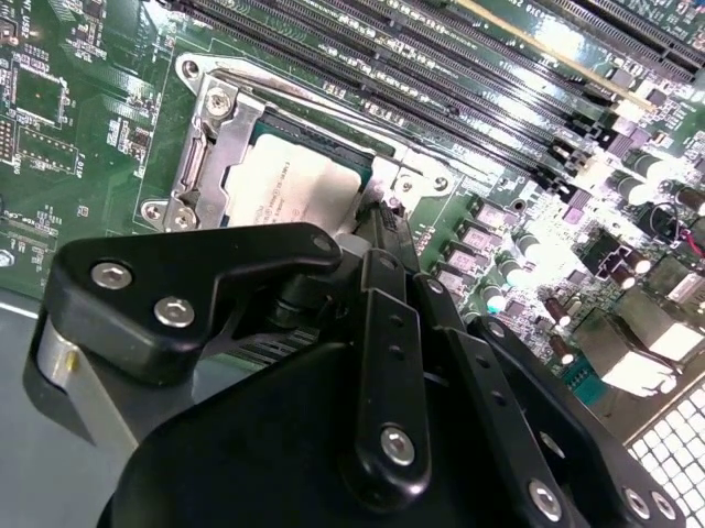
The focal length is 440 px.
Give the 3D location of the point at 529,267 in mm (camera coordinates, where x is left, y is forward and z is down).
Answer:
(-74, 180, 3)

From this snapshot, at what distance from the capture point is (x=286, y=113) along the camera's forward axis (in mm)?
148

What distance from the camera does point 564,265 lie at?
18.1 cm

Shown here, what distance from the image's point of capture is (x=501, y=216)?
0.162 metres

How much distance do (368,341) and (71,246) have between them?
0.055 m

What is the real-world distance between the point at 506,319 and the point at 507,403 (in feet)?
0.376

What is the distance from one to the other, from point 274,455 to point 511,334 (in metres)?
0.085

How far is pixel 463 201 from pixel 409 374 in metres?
0.102

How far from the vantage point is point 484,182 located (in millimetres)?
163

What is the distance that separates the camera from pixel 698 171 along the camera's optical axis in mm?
161

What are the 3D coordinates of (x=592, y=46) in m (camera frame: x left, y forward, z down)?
(-0.077, 0.139, -0.069)

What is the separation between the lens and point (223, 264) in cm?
9.0

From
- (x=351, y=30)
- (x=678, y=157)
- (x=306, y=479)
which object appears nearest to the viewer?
(x=306, y=479)

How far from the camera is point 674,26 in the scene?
0.137 meters

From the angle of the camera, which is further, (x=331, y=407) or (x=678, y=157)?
(x=678, y=157)

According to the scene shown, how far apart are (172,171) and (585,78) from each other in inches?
5.80

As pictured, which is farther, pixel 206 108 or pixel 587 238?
pixel 587 238

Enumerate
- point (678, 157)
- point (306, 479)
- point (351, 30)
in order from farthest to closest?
point (678, 157) > point (351, 30) > point (306, 479)

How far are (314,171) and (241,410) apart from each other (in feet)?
0.331

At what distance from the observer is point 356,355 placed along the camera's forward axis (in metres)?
0.083

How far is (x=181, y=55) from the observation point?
141mm

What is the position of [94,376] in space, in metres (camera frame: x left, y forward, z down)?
(0.042, 0.070, 0.019)

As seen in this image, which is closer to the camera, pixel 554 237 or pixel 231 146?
pixel 231 146
